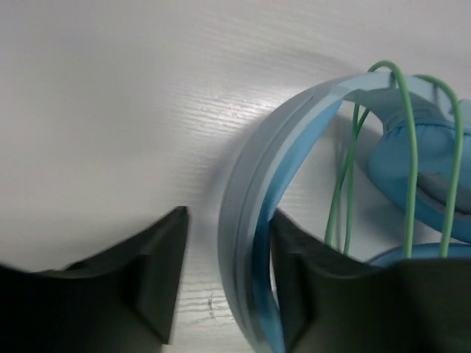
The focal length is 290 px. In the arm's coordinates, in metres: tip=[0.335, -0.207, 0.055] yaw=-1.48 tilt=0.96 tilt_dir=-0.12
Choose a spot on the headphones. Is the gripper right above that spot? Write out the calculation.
Headphones: pixel (421, 154)
Going straight down, the gripper lands at: (226, 211)
Offset right in the image: about 0.110 m
Offset up in the image: about 0.031 m
Image right, in the arm's axes = (cos(yaw), sin(yaw)) = (cos(-1.48), sin(-1.48)) = (0.091, -0.996)
Image up, in the arm's axes = (-sin(yaw), cos(yaw)) = (0.996, 0.091)
Move = offset right * image right + offset up * image up = 0.110 * (0.091, -0.996) + 0.031 * (0.996, 0.091) = (0.041, -0.107) m
Target = tip + move = (0.335, -0.207) + (0.041, -0.107) = (0.376, -0.314) m
Distance to move = sqrt(0.041^2 + (-0.107)^2) = 0.115 m
Lined up (within 0.02 m)? 0.115 >= 0.02, so no
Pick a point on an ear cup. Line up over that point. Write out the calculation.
Ear cup: pixel (390, 159)
Going straight down, the gripper lands at: (226, 211)
Offset right in the image: about 0.107 m
Offset up in the image: about 0.029 m
Image right, in the arm's axes = (cos(yaw), sin(yaw)) = (cos(-1.48), sin(-1.48)) = (0.091, -0.996)
Image up, in the arm's axes = (-sin(yaw), cos(yaw)) = (0.996, 0.091)
Move = offset right * image right + offset up * image up = 0.107 * (0.091, -0.996) + 0.029 * (0.996, 0.091) = (0.039, -0.104) m
Target = tip + move = (0.335, -0.207) + (0.039, -0.104) = (0.374, -0.311) m
Distance to move = sqrt(0.039^2 + (-0.104)^2) = 0.111 m
Already lined up (within 0.02 m)? 0.111 >= 0.02, so no
